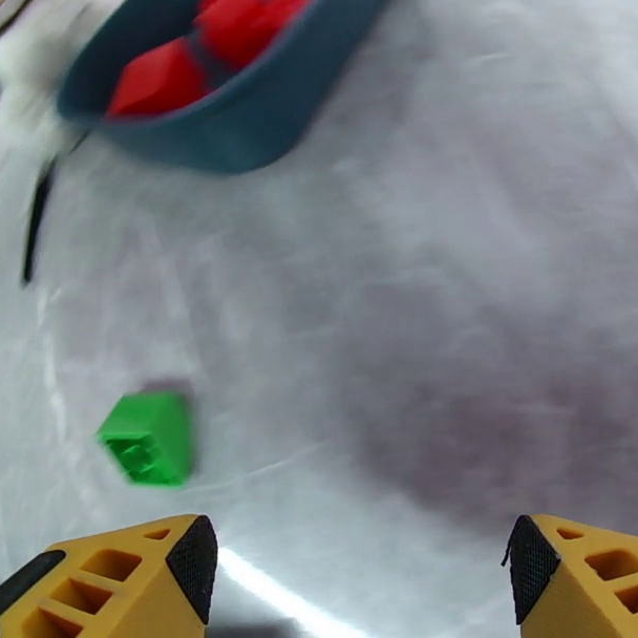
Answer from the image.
the small green lego at (144,432) lateral offset from jaws - Left 84 millimeters.
forward gap from the fingertips along the tool axis to the small green lego at (144,432) - 58 millimeters.
